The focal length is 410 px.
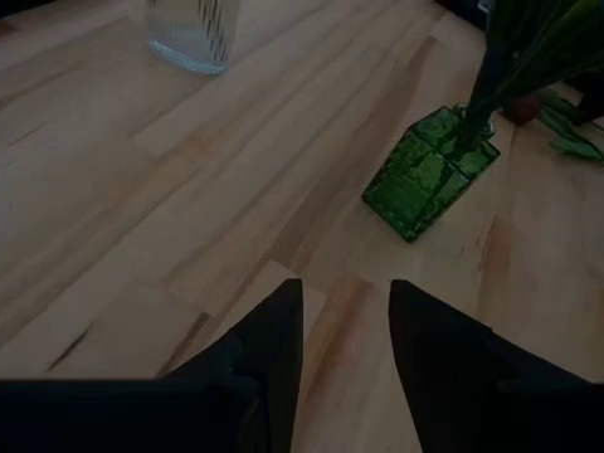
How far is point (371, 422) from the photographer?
21.0cm

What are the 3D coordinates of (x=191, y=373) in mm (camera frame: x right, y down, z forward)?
(-16, 22, 61)

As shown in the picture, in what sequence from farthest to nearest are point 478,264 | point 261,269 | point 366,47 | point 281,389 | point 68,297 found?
point 366,47 > point 478,264 > point 261,269 > point 68,297 > point 281,389

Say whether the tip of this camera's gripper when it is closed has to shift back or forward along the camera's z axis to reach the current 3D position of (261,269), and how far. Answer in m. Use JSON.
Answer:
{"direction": "forward", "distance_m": 0.133}

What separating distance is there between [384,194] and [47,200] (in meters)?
0.208

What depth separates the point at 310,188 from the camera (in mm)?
293

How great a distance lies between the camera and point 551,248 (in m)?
0.345

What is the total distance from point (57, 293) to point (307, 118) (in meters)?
0.222

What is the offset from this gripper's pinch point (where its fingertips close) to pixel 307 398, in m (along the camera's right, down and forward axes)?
(-0.010, 0.068, 0.098)

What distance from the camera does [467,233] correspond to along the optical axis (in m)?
0.320

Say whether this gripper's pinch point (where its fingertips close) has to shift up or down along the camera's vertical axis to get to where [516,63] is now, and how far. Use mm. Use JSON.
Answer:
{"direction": "up", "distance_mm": 100}

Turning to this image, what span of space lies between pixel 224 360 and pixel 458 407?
0.039 m

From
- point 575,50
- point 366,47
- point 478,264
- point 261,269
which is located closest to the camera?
point 575,50

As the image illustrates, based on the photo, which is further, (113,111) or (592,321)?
(592,321)

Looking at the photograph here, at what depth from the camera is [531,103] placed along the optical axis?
1.453ft

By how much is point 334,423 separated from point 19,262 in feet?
0.573

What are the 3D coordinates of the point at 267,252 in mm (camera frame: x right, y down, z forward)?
(-21, 16, 250)

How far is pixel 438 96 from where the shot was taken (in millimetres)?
433

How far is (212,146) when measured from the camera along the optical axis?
0.286m

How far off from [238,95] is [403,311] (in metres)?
0.276

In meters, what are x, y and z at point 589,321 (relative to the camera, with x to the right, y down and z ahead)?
(0.224, 0.074, 0.309)

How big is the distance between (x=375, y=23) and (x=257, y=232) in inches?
13.98

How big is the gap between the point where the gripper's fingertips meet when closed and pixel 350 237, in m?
0.171

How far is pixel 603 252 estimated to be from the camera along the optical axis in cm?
36.7

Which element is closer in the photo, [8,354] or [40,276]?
[8,354]

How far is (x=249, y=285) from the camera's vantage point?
0.766 feet

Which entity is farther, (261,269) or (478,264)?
(478,264)
